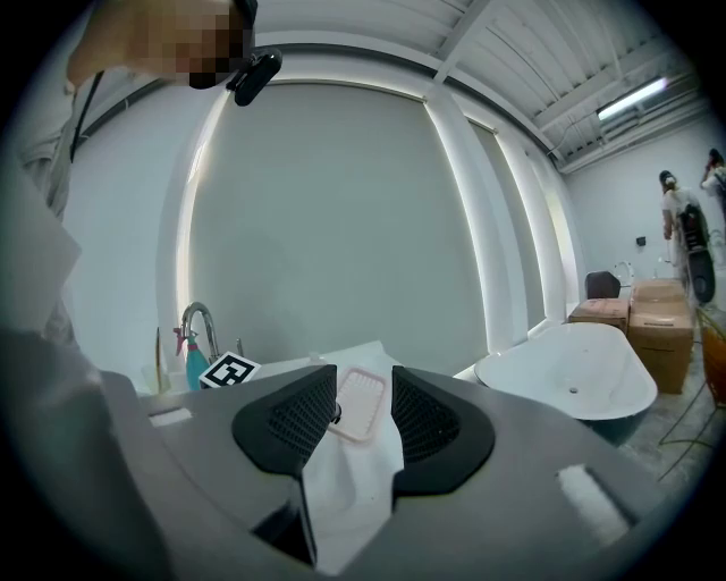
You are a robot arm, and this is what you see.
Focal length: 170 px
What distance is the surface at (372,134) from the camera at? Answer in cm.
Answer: About 81.6 centimeters.
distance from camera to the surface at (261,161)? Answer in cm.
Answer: About 64.2 centimeters.
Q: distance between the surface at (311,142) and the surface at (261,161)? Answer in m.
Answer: About 0.274 meters.
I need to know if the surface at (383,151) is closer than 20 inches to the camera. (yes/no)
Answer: No.
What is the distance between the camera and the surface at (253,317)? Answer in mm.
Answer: About 594 millimeters.
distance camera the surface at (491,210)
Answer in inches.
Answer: About 31.3 inches.
